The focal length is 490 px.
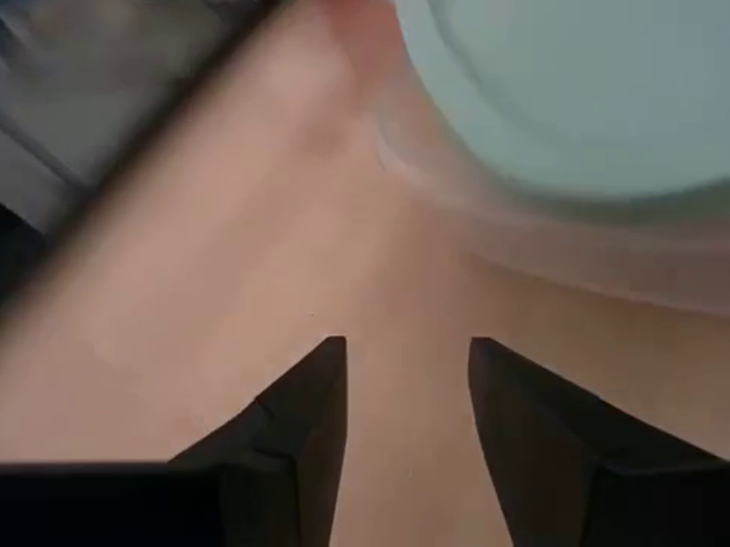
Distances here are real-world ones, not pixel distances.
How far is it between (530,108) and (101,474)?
4.91 inches

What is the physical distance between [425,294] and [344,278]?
1.58 inches

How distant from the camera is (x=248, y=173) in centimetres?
30.4

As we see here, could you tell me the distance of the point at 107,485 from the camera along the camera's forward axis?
3.5 centimetres

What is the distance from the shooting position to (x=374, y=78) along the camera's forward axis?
12.26 inches

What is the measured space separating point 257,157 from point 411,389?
0.641 ft

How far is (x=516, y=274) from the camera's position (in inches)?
7.39

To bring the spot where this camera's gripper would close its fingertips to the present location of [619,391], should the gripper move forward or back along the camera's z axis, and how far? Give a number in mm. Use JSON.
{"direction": "forward", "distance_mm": 40}

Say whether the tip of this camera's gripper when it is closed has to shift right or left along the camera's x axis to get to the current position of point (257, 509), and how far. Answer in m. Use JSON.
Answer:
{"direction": "left", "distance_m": 0.020}

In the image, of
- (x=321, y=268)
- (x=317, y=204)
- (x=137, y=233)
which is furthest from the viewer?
(x=137, y=233)

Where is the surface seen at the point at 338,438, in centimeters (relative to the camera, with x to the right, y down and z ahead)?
(-0.5, 3.1, 9.1)

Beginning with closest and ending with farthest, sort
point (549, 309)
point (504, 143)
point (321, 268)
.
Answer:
point (504, 143) < point (549, 309) < point (321, 268)

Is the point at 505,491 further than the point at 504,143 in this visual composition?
No

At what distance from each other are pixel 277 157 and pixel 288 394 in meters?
0.245

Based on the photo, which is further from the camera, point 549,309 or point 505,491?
point 549,309

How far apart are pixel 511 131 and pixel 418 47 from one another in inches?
2.05

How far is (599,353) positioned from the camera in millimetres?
158

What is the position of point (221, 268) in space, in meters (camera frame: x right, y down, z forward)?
(-0.076, -0.003, 0.260)

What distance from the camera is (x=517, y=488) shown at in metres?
0.081

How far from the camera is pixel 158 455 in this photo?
8.04 inches

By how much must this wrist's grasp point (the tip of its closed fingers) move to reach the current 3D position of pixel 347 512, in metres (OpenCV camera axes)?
(-0.016, 0.058, 0.051)

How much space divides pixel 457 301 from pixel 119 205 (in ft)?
0.876

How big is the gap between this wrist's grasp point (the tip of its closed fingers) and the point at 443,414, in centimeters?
6.6

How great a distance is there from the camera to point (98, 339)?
0.267m

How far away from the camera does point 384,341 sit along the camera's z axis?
0.635 ft

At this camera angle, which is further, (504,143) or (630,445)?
(504,143)

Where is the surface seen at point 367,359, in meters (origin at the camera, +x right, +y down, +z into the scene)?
(0.001, 0.033, 0.192)
